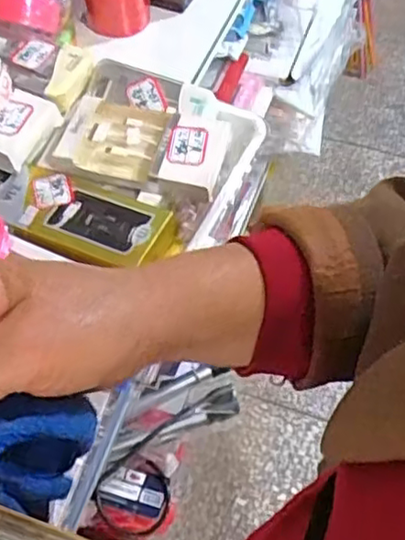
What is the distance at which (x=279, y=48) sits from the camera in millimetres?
1304

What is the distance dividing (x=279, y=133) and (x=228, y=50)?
15.66 inches

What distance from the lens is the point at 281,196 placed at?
1784 millimetres

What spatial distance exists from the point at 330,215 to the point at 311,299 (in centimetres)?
5.0

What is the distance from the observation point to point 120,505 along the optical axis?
104.5 cm

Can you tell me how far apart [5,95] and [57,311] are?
46.0 centimetres

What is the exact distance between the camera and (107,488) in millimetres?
1048

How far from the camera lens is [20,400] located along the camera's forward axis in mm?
250

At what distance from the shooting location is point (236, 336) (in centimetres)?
32.5

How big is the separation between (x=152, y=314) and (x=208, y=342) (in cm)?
4.3

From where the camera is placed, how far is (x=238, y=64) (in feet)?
4.094

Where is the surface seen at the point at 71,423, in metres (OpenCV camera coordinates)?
(-0.052, 0.060, 0.266)

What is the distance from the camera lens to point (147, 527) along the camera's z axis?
1.056 m

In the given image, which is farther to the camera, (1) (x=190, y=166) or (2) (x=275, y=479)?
(2) (x=275, y=479)

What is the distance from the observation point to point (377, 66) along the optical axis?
6.899 ft

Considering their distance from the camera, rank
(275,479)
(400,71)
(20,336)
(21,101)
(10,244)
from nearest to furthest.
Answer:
(20,336) → (10,244) → (21,101) → (275,479) → (400,71)

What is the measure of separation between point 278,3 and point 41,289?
1205mm

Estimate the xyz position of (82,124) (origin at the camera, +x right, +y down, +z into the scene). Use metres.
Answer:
(-0.124, -0.149, 0.667)

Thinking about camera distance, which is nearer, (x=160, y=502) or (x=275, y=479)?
(x=160, y=502)

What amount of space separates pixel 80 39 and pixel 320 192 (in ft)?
3.605

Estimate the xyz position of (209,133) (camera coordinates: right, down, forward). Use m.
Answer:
(0.007, -0.135, 0.642)

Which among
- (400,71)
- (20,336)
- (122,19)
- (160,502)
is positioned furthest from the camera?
(400,71)
